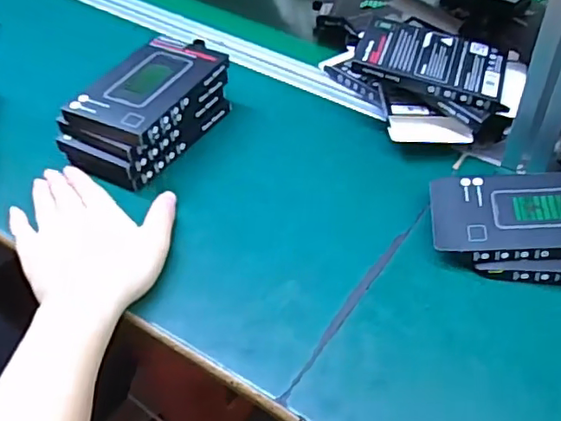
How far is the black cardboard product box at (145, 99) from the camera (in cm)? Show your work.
Edge pixels: (62, 113), (227, 55)
True span ≈ 15.4 cm
Span in the image = sqrt((227 - 62)^2 + (113 - 55)^2) = 175 px
Focal length ≈ 570 px
Distance = focal length * true span / span in the image = 570 * 15.4 / 175 = 50.2 cm
